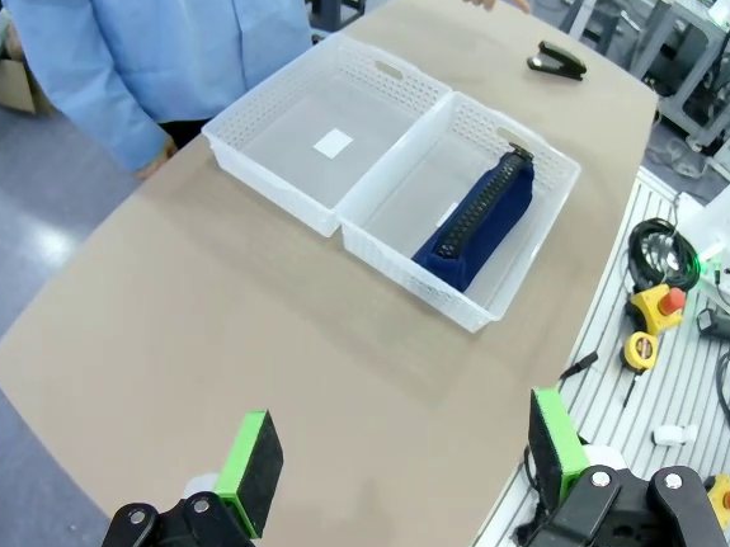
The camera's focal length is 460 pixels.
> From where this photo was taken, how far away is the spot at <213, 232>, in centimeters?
Close to 56.4 centimeters.
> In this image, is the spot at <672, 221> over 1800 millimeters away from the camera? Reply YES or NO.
NO
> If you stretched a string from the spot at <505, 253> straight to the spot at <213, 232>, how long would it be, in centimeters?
Roughly 38.1 centimeters.
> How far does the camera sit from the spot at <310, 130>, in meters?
0.658 meters or so.
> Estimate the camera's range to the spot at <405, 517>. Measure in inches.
I'd say 17.1 inches.
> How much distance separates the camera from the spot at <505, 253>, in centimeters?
It's 59.5 centimeters away.
